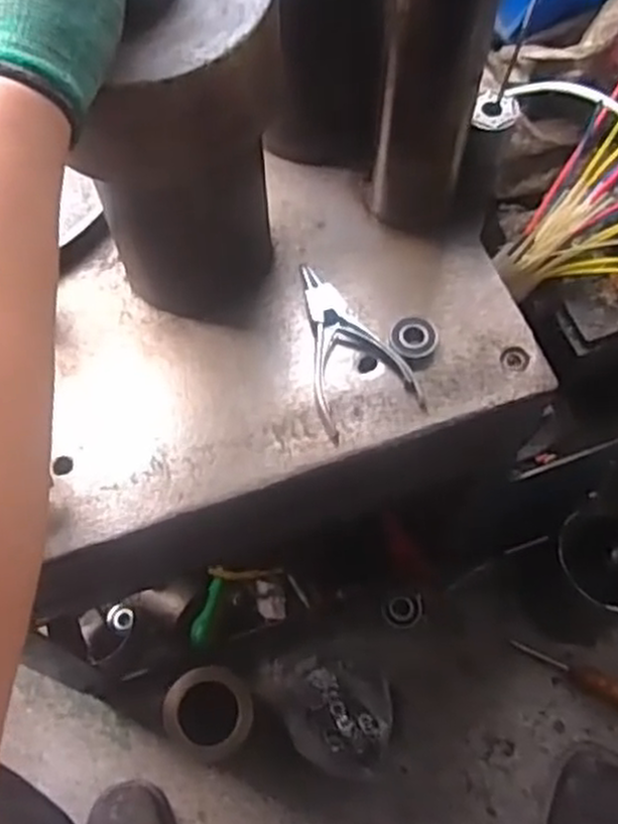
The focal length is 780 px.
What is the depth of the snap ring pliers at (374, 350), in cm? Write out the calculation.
Edge pixels: (301, 266), (424, 409)
Actual size parallel to the image plane ~ 13.4 cm
Size in the image = sqrt((424 - 301)**2 + (409 - 266)**2) = 189 px
Depth = focal length * actual size / size in the image = 780 * 13.4 / 189 = 55.3 cm
